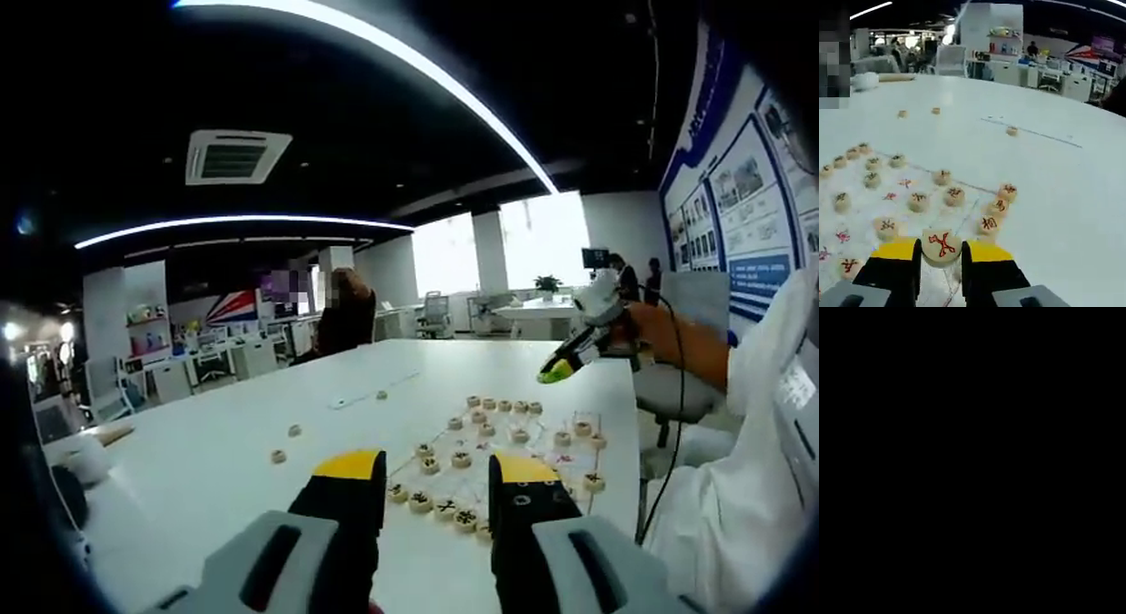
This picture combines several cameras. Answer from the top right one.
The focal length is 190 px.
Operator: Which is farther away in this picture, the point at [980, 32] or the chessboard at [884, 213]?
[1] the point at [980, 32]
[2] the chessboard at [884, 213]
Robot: 1
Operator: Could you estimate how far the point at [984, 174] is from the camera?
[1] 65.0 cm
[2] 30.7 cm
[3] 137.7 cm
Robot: 2
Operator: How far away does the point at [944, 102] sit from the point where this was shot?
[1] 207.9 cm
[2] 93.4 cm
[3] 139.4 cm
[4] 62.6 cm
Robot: 4
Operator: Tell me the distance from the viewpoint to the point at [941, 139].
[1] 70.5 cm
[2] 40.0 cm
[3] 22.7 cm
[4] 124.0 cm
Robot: 2
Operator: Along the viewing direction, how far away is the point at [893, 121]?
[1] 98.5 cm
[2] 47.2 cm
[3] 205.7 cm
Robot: 2
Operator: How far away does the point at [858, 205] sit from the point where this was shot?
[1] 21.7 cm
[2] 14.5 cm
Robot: 1
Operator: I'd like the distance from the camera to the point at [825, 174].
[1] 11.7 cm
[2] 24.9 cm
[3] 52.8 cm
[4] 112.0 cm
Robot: 2
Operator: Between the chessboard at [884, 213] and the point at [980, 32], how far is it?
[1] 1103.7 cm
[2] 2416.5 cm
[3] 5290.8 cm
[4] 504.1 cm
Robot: 4
